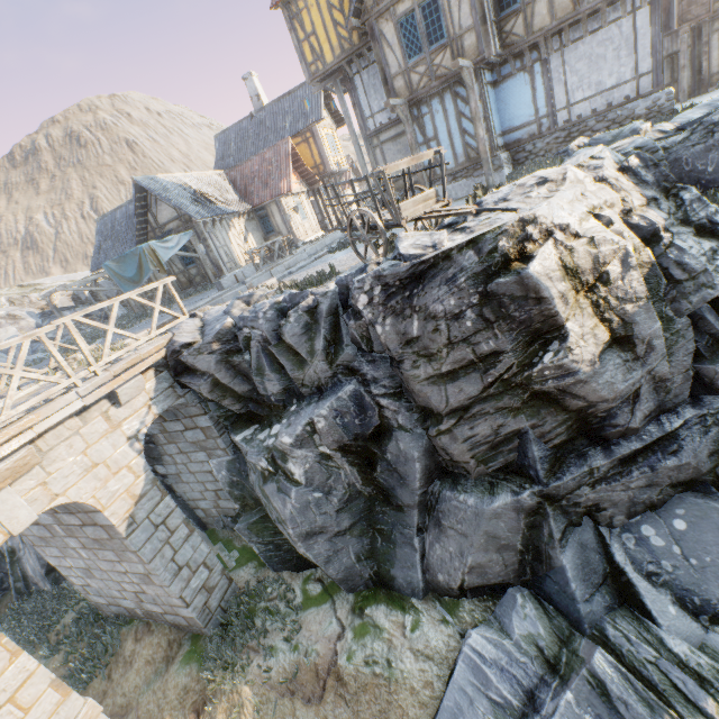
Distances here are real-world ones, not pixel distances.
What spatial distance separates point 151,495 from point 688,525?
10548 millimetres

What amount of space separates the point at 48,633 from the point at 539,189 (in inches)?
667

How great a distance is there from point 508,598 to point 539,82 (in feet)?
54.0

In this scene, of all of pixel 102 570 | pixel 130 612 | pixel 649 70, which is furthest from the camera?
pixel 649 70

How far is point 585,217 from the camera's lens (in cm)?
571

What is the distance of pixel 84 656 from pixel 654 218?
15790mm

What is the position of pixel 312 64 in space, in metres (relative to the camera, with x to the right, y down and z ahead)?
(-2.14, -13.54, 16.50)

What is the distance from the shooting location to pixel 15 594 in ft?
42.0

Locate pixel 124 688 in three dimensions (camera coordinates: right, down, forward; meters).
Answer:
(-5.32, 7.43, 8.13)

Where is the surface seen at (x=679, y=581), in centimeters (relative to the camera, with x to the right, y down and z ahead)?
(584, 405, 657)

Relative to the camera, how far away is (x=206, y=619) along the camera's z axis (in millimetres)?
8172

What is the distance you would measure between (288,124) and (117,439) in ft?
86.4

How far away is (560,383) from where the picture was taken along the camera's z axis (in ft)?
19.5

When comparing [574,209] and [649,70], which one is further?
[649,70]

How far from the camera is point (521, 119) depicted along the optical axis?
14.0 meters

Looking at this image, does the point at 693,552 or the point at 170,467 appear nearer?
the point at 693,552

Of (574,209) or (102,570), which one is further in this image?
(102,570)

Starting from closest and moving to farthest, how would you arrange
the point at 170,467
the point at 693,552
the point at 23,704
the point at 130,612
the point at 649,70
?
the point at 23,704, the point at 693,552, the point at 130,612, the point at 170,467, the point at 649,70

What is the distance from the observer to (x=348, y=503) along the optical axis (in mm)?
7574

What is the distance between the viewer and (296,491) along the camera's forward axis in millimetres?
7414

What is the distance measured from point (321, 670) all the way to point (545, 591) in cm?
462

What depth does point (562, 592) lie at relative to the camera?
22.1 feet

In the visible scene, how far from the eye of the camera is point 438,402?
614 cm
